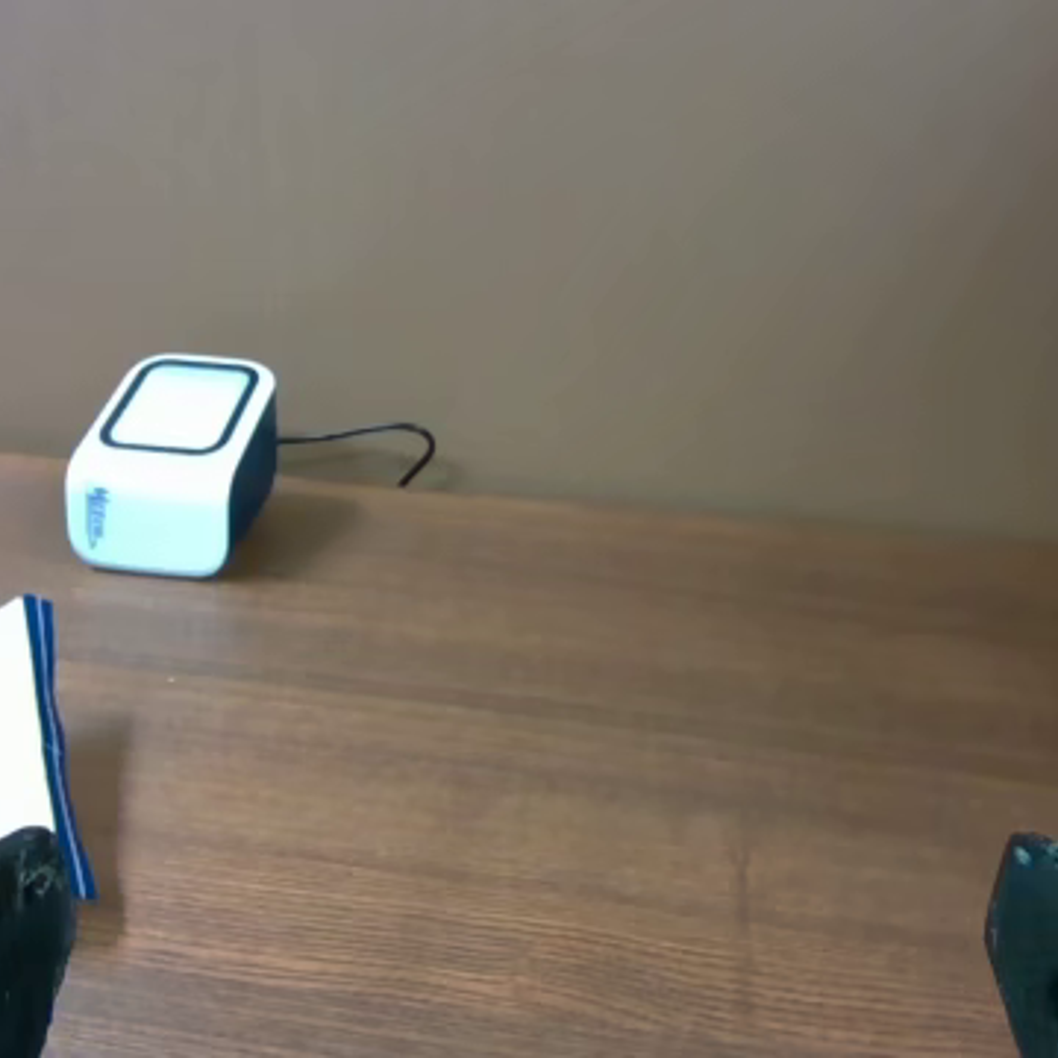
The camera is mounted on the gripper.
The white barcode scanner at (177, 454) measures 10.4 centimetres across.
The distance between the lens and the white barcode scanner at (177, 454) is 50.3 centimetres.
